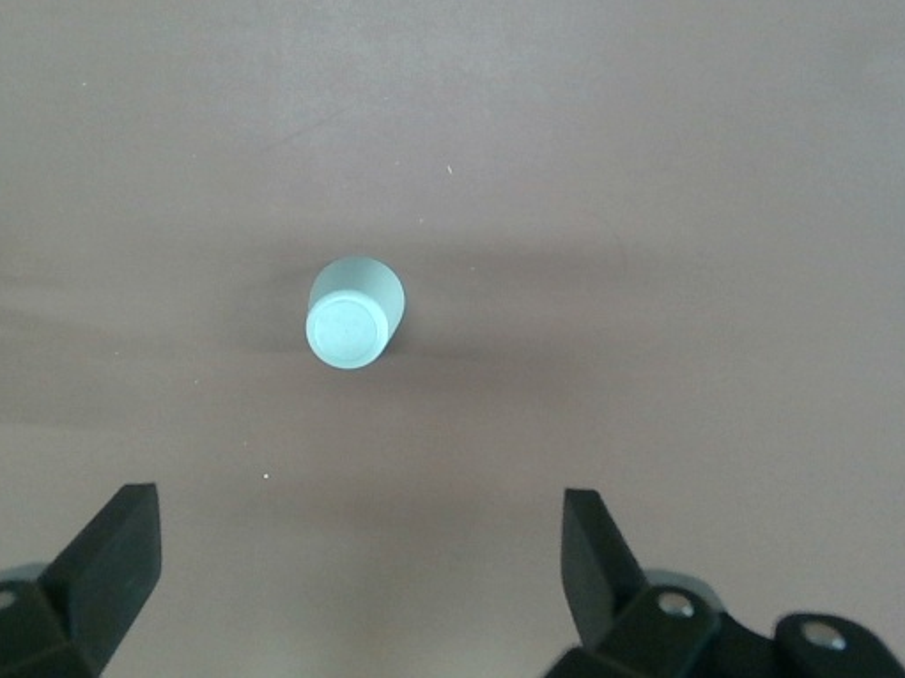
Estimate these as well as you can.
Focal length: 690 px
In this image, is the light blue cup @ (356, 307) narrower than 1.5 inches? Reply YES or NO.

NO

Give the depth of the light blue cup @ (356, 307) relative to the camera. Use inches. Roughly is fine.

18

